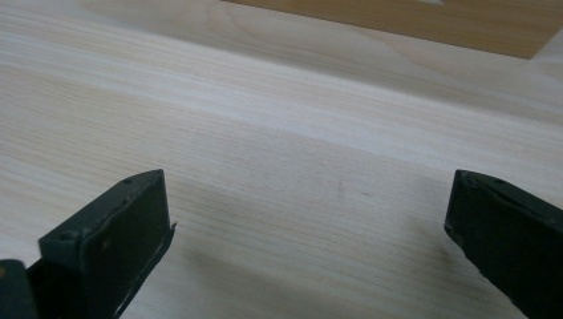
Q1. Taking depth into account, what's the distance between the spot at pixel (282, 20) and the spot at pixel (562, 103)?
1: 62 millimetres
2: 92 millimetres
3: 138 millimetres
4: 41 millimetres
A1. 3: 138 millimetres

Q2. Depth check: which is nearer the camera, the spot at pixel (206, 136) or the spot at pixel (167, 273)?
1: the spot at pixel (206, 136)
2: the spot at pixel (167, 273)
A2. 2: the spot at pixel (167, 273)

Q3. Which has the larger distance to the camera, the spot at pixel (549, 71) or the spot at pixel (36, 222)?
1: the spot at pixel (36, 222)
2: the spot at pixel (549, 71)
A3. 2: the spot at pixel (549, 71)

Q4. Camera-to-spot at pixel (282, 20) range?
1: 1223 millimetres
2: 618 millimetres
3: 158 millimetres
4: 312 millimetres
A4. 3: 158 millimetres

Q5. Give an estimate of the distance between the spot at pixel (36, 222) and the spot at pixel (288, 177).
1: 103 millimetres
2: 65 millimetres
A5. 1: 103 millimetres

